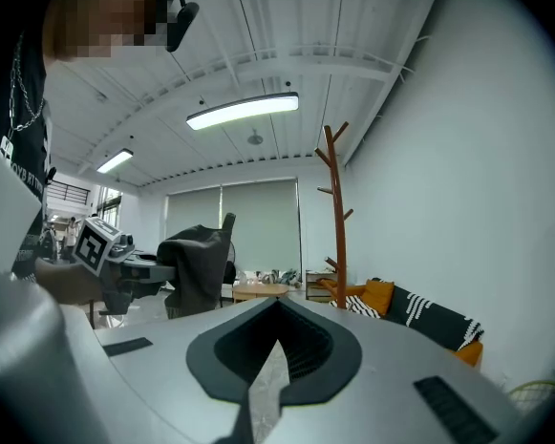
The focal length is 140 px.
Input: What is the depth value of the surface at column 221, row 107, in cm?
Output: 115.5
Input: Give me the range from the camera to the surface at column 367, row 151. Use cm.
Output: 188.7
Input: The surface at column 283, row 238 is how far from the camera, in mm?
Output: 2822
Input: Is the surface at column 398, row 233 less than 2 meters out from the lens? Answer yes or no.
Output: yes
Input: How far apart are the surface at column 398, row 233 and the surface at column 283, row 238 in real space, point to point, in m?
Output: 1.965
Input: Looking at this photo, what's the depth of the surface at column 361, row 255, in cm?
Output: 221.4
